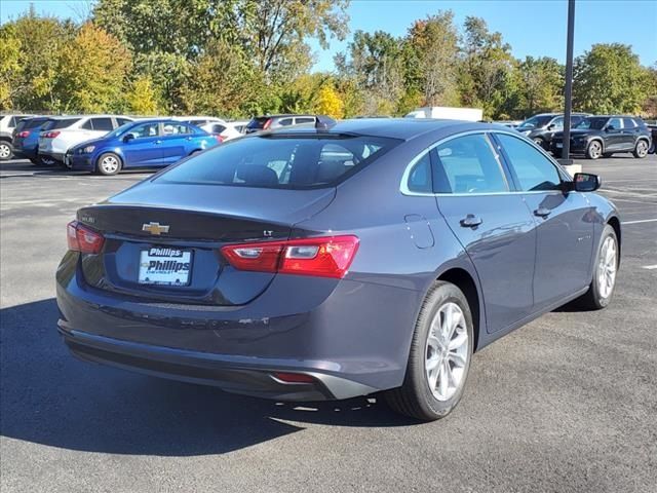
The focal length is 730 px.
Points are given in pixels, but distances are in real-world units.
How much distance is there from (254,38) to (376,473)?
47.4 meters

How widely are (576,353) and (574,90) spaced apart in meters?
65.6

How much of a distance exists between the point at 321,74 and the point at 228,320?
47561 millimetres

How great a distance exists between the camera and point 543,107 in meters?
64.6

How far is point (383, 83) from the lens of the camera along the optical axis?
57656mm

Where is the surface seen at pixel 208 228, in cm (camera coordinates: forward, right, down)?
(329, -54, -8)

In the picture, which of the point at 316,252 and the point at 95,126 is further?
the point at 95,126

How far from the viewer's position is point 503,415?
154 inches

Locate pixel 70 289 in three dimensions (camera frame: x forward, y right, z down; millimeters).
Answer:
(3785, -1347, 222)

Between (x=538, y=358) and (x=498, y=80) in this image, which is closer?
(x=538, y=358)

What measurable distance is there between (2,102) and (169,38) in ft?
50.2

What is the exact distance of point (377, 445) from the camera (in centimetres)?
359

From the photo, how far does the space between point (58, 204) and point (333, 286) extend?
11421 mm

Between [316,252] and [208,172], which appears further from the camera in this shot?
[208,172]

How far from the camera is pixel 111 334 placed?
353 cm

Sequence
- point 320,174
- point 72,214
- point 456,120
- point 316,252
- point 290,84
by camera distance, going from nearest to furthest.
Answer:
point 316,252 → point 320,174 → point 456,120 → point 72,214 → point 290,84

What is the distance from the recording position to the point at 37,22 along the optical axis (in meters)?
44.1

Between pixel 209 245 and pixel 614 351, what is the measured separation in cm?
307

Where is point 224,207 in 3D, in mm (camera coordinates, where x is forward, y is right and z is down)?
(3416, -491, -181)

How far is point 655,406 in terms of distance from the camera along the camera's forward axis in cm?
401

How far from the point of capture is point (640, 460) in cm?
338

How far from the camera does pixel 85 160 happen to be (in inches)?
815

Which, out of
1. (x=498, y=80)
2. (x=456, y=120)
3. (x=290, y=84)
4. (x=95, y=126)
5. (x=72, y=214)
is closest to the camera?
(x=456, y=120)
